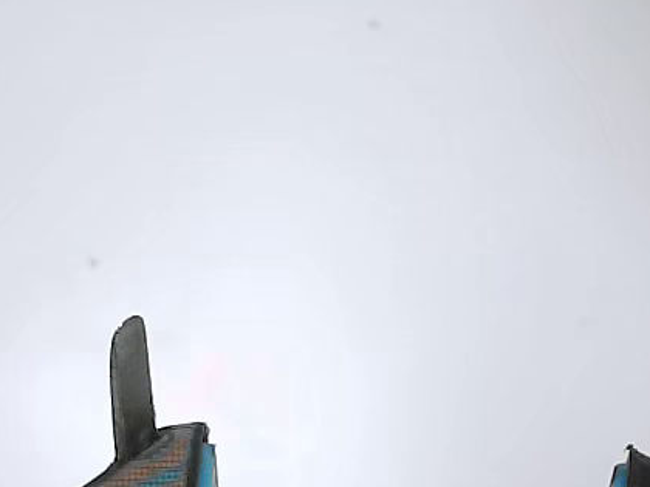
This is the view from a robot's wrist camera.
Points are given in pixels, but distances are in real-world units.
(1) Length of the straight line joining point [153, 78] and point [423, 331]?
Solution: around 0.116 m
(2) What depth would a depth sensor at the camera report for point [153, 78]?
Solution: around 0.332 m
(3) What is the depth value of point [119, 130]?
Solution: around 0.323 m
(4) Need depth of point [307, 368] from the camera.
Solution: around 0.298 m
